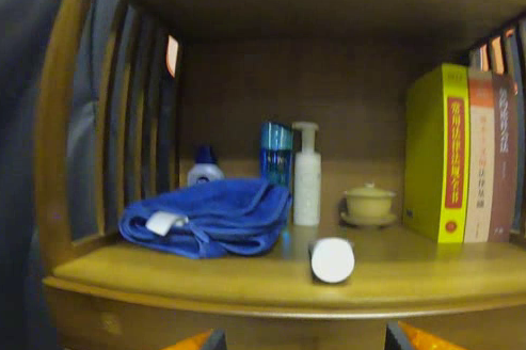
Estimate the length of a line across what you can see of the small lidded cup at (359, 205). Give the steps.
Actual size ≈ 8.6 cm
Edge pixels: (340, 205), (394, 205)
Size in the image = 394 - 340 = 54 px
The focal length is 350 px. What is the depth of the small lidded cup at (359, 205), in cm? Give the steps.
Distance from the camera = focal length × actual size / size in the image = 350 × 8.6 / 54 = 55.7 cm
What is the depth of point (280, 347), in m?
0.251
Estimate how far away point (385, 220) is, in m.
0.551
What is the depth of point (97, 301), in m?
0.254
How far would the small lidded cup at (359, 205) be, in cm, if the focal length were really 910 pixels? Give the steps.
Distance from the camera = focal length × actual size / size in the image = 910 × 8.6 / 54 = 144.9 cm
